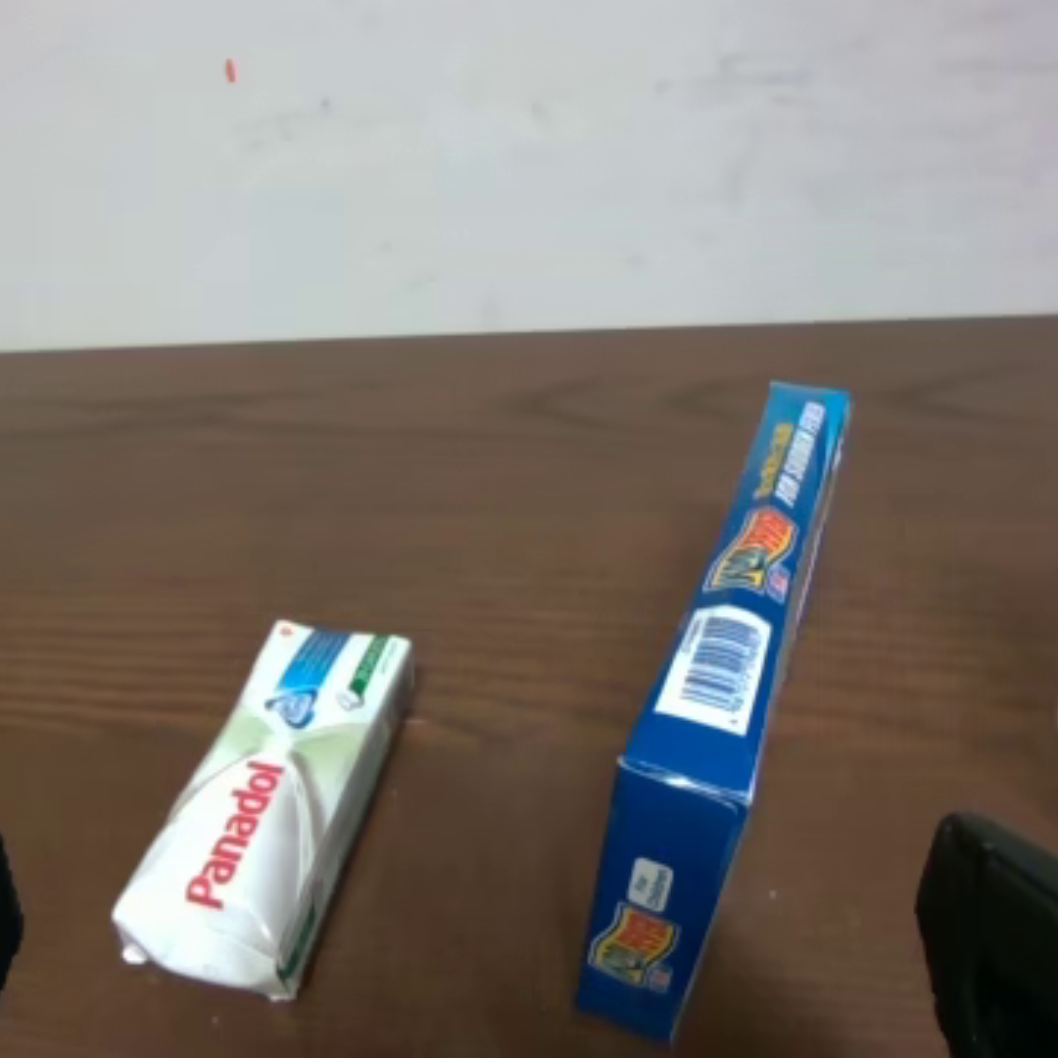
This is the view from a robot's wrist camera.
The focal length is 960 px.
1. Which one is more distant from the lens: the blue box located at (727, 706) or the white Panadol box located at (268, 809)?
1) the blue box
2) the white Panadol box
2) the white Panadol box
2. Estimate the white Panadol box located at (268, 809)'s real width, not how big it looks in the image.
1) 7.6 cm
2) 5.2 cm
2) 5.2 cm
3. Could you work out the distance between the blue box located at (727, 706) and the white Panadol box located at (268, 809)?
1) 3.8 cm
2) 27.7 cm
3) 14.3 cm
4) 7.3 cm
3) 14.3 cm
